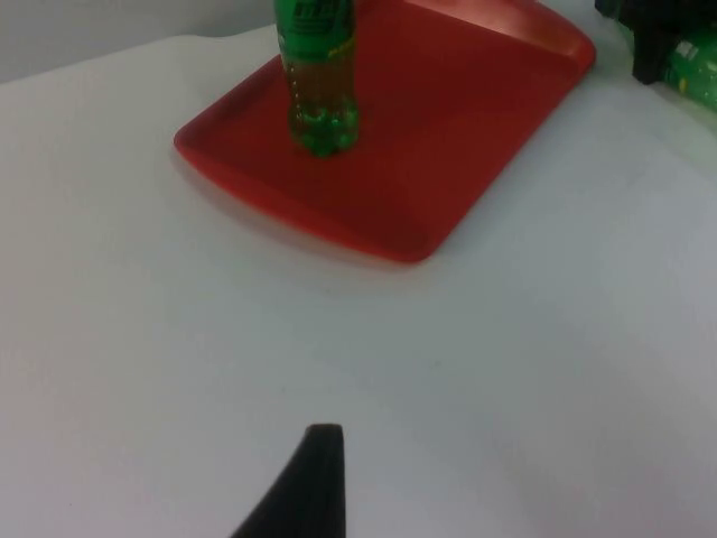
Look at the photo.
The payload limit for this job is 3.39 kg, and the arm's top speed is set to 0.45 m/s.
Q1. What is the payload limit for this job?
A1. 3.39 kg

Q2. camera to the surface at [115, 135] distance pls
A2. 621 mm

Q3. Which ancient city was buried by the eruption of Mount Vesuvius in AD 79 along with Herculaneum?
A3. Pompeii was buried by that eruption.

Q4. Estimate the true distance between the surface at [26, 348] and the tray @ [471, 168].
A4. 367 mm

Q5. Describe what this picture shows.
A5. A green bottle stands on a red tray on a white table, with another green item next to something black in the top right corner and a black shape at the bottom edge.

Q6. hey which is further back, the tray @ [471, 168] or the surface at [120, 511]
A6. the tray @ [471, 168]

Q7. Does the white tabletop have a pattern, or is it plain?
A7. The white tabletop is plain, with no obvious pattern.

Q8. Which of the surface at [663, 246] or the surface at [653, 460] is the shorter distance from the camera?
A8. the surface at [653, 460]

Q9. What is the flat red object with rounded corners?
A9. A tray

